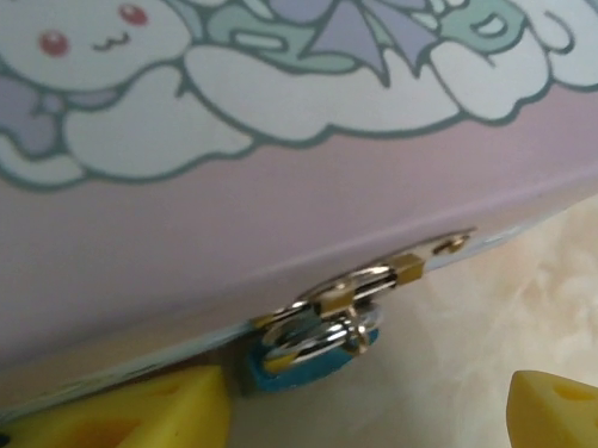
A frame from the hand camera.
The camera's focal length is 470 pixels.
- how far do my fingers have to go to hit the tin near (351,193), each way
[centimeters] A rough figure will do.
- Left: 0 cm, up: 5 cm and back: 2 cm.
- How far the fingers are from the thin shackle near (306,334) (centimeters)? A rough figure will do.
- 2 cm.
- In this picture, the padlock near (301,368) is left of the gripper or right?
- Left.
